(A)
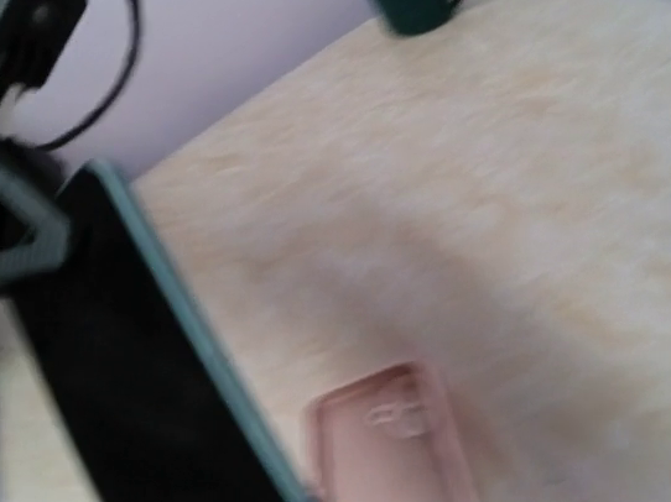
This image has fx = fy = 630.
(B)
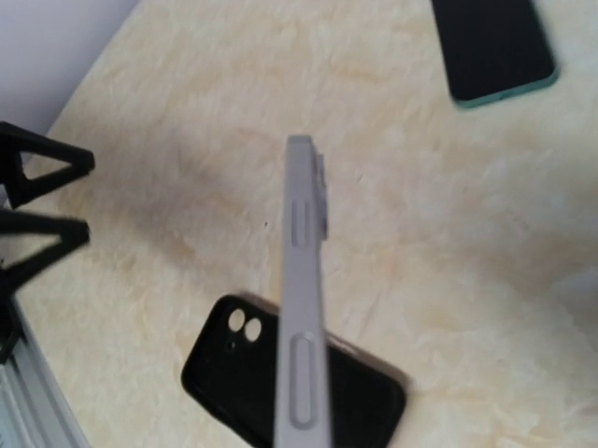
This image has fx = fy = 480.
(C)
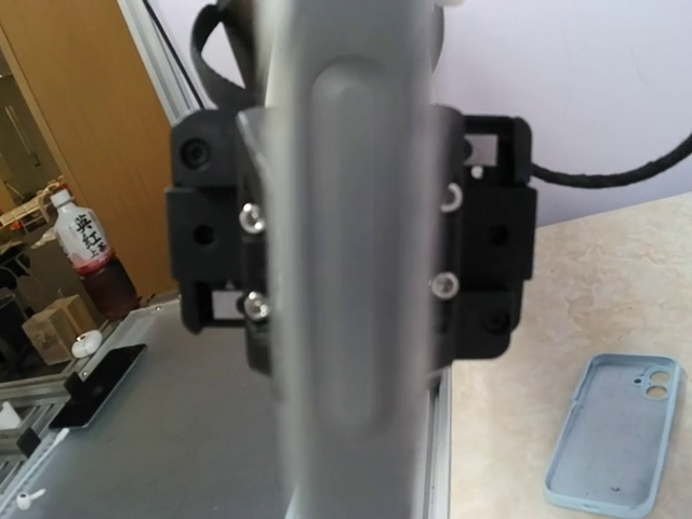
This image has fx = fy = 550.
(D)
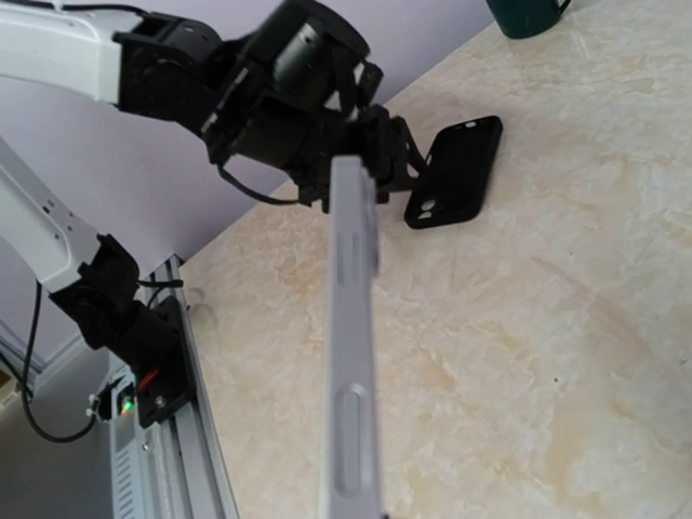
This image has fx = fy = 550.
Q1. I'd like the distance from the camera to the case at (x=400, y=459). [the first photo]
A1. 31.5 centimeters

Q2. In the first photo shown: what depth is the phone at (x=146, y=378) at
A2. 17.5 centimeters

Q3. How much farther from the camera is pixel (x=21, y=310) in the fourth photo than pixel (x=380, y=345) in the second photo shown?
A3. 47.3 centimeters

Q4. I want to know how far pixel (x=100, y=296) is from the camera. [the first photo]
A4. 18.8 centimeters

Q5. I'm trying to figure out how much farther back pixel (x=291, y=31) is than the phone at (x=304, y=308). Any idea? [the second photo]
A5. 34.9 centimeters

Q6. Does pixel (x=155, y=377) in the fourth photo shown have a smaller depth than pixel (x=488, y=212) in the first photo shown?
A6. nope

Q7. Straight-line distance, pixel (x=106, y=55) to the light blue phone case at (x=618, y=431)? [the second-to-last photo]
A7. 139.8 centimeters

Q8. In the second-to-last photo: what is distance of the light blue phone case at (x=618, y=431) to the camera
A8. 36.8 centimeters

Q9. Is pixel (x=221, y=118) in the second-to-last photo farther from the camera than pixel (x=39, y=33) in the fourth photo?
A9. nope

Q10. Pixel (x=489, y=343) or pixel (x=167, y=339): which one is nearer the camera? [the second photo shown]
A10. pixel (x=489, y=343)

